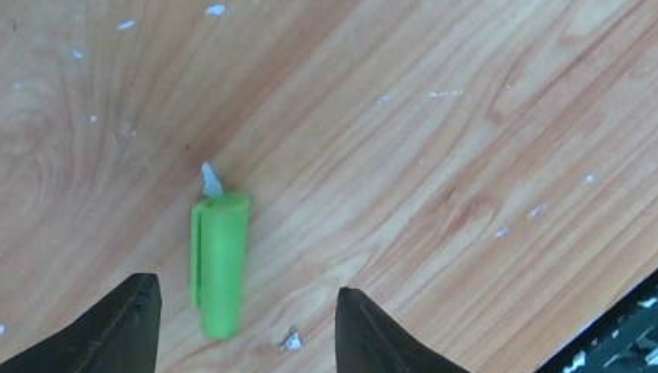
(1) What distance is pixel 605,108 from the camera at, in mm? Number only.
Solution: 185
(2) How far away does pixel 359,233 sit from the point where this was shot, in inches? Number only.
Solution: 7.4
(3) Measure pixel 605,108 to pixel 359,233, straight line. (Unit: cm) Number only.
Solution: 7.1
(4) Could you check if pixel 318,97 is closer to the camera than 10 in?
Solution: yes
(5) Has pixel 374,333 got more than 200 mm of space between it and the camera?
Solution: no
